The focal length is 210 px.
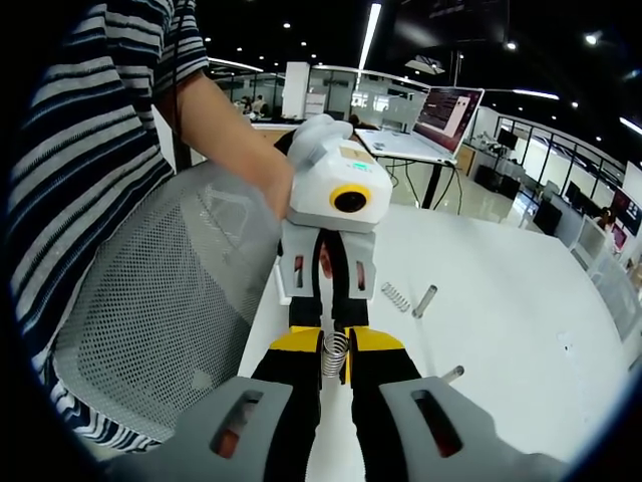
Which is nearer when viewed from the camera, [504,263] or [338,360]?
[338,360]

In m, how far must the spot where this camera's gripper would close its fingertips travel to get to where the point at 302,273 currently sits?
0.054

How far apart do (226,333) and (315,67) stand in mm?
6072

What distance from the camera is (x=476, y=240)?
18.15 inches

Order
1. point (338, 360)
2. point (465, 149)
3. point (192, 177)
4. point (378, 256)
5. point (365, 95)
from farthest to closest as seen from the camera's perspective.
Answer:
point (365, 95) > point (465, 149) > point (378, 256) > point (192, 177) > point (338, 360)

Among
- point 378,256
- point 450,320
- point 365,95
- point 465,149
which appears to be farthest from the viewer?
point 365,95

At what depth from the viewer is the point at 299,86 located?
440.3 cm

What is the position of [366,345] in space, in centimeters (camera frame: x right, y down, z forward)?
(1.7, 5.0, 8.8)

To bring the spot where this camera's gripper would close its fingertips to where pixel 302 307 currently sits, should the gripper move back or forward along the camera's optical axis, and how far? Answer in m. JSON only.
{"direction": "forward", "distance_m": 0.022}

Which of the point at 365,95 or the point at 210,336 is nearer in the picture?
the point at 210,336

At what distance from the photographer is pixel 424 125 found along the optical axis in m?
0.663

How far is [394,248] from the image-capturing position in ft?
1.309

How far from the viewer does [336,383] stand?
0.191 meters

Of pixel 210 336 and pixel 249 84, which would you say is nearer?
pixel 210 336

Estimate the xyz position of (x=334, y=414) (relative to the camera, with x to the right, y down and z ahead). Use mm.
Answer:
(6, 177, 160)

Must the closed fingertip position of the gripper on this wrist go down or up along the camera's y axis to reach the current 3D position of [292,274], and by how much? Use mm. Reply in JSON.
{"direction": "up", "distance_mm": 34}

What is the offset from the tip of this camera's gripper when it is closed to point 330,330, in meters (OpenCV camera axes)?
(-0.002, 0.054, 0.121)

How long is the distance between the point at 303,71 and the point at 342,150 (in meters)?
5.843

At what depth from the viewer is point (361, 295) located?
164mm

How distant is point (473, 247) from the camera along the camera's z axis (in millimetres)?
433

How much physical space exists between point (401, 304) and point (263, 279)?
0.220 metres

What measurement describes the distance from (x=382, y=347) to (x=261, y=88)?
6030 mm

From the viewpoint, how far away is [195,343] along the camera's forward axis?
180mm

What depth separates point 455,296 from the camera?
304 mm

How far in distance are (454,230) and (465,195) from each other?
362.0 centimetres

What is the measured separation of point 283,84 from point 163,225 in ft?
18.838

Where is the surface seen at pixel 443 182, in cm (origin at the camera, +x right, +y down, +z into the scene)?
(209.4, -101.0, 337.7)
